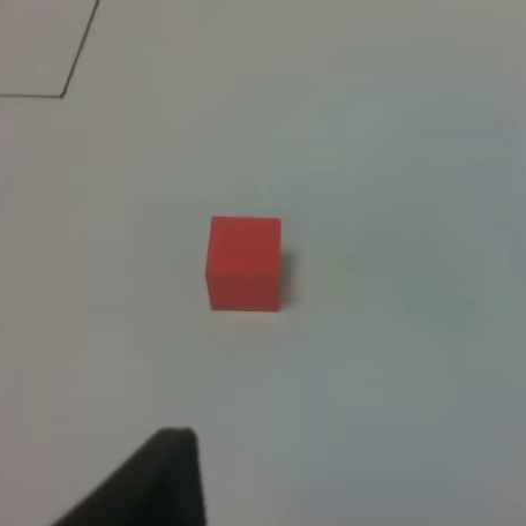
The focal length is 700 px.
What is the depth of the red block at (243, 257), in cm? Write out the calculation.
Actual span ≈ 5.4 cm
Opposite edges: (242, 310), (244, 217)
Apparent span = √((244 − 242)² + (310 − 217)²) = 93 px
Depth = focal length × actual span ÷ apparent span = 700 × 5.4 ÷ 93 = 40.6 cm
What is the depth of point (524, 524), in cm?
34.8
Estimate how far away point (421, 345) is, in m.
0.408
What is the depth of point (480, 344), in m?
0.412
